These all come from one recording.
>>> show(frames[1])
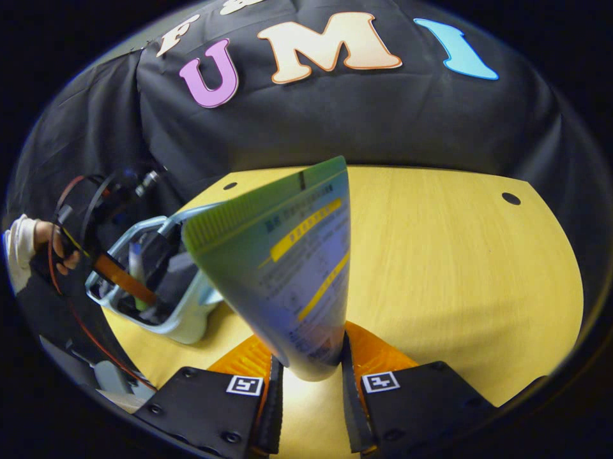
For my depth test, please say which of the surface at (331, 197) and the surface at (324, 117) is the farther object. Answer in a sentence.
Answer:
The surface at (324, 117) lies farther out.
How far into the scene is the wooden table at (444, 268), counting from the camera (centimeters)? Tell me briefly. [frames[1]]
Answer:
25.0 cm, roughly.
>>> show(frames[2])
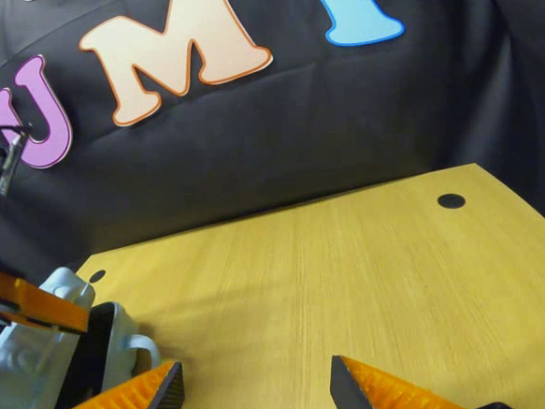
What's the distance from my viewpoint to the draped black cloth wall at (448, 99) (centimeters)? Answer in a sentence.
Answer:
It's roughly 58.2 cm from the lens.
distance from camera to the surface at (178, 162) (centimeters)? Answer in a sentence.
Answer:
The camera is 64.7 cm from the surface at (178, 162).
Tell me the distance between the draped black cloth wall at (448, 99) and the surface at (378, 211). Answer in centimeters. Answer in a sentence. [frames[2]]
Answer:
My estimate is 36.4 cm.
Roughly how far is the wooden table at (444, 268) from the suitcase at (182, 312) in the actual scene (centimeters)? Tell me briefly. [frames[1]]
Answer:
Roughly 38.2 cm in a straight line.
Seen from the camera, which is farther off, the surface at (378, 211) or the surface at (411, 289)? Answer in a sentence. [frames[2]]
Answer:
The farther one is the surface at (378, 211).
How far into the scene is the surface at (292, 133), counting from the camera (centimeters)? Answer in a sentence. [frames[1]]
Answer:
I'd estimate 58.2 cm.
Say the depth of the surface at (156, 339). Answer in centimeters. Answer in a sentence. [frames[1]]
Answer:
It's about 25.7 cm away.
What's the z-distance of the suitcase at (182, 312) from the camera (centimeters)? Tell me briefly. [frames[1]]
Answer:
Close to 22.0 cm.
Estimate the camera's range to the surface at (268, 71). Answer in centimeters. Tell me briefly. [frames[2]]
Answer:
Around 56.5 cm.
